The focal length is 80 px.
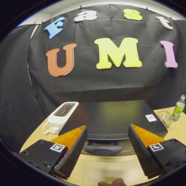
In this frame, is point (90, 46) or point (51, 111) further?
point (51, 111)

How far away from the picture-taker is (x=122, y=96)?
1.990 feet

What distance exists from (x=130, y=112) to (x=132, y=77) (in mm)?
400

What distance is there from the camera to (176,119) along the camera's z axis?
0.28 meters

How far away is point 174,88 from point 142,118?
0.67 metres

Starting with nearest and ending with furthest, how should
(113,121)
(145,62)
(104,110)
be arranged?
(113,121)
(104,110)
(145,62)

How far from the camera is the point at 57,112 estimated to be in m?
0.39

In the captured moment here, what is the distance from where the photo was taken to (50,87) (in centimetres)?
70.4

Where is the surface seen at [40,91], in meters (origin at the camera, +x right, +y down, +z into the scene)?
(-0.530, -0.028, 0.738)

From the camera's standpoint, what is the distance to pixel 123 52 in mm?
540

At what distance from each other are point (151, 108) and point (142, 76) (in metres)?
0.33

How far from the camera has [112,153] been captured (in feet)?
0.42

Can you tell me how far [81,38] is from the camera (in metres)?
0.57

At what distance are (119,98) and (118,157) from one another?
473 millimetres

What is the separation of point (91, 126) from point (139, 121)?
0.480 ft

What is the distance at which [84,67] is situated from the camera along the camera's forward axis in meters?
0.62

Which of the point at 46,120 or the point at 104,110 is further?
the point at 46,120

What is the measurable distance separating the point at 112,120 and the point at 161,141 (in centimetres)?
18.7

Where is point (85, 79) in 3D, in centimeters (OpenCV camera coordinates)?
(-6.0, -12.1, 63.2)

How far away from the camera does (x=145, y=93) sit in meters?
0.57

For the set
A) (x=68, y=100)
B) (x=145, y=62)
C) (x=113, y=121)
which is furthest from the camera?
(x=68, y=100)

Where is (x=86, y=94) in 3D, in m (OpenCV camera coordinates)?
(-0.055, 0.012, 0.652)

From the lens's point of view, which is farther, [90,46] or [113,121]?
[90,46]
